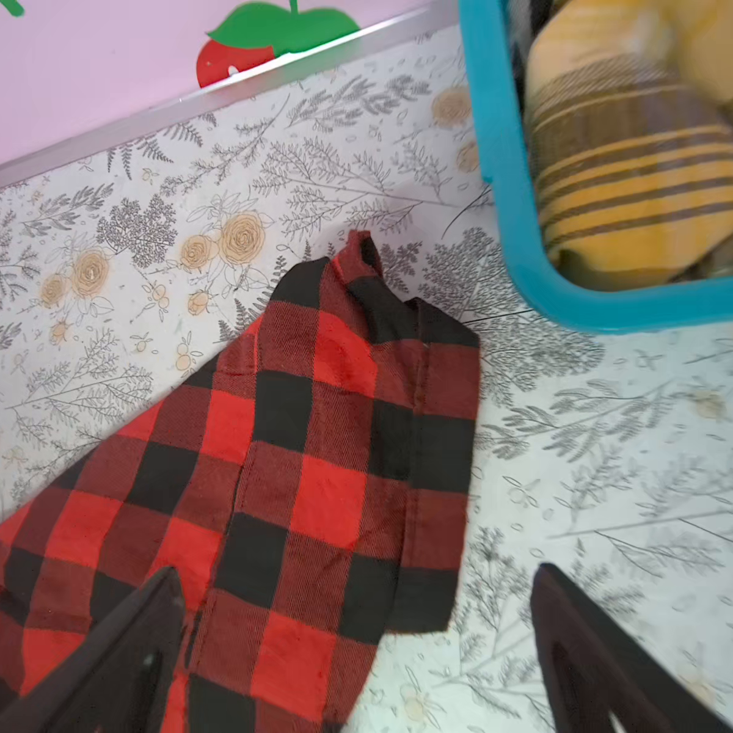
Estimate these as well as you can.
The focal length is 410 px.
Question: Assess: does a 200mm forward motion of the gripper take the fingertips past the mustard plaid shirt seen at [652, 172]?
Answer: yes

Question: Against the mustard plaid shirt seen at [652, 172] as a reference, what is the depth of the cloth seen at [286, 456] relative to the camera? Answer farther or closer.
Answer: farther

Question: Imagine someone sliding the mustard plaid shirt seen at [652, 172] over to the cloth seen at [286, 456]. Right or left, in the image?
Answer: left

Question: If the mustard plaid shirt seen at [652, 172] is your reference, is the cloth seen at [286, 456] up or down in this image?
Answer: down

